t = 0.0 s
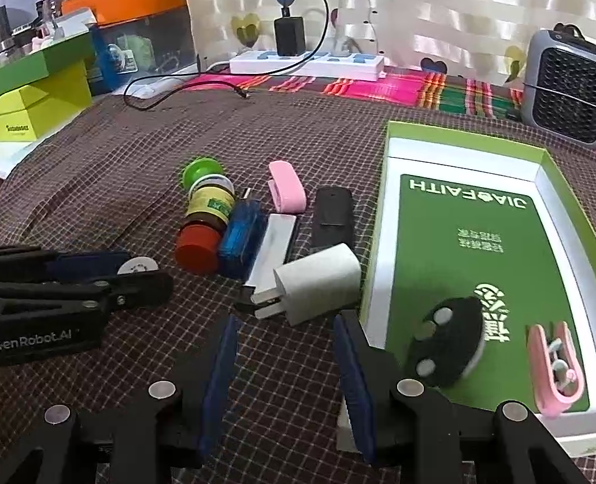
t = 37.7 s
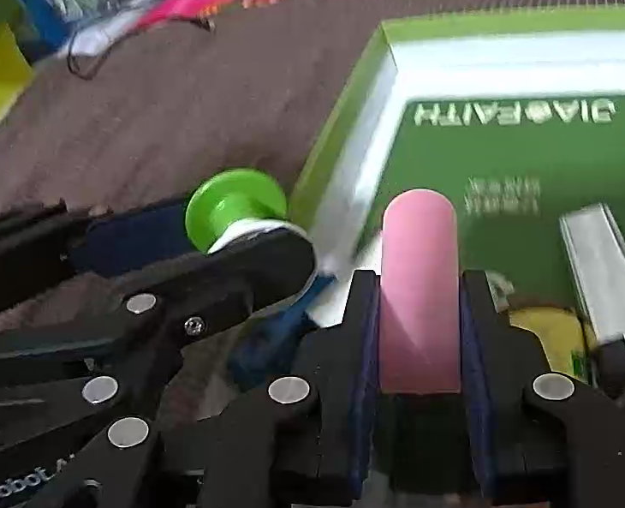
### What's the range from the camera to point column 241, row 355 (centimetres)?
17.2

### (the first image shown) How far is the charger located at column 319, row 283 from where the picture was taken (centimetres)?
16.9

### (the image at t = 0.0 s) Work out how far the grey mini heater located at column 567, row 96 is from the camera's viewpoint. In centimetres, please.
29.0

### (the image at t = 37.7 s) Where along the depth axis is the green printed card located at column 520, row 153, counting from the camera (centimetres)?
21.9

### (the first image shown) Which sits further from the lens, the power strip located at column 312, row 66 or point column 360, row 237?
power strip located at column 312, row 66

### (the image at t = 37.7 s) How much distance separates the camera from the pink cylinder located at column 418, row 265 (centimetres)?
11.7

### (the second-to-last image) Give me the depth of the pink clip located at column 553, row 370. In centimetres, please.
13.2

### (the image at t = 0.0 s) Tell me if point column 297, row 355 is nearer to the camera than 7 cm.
No

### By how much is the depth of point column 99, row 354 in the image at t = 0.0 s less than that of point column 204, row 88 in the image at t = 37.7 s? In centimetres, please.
21.0

